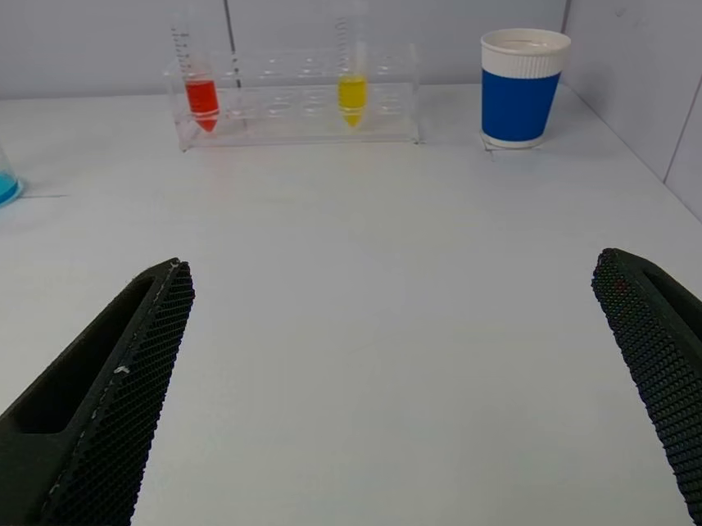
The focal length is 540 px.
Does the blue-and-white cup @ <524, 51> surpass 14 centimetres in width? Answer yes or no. No.
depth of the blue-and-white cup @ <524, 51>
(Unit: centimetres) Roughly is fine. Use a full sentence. From where the picture was taken, the blue-and-white cup @ <524, 51> is about 49 centimetres away.
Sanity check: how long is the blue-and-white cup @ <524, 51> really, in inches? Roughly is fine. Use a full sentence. In real life, the blue-and-white cup @ <524, 51> is about 4 inches long.
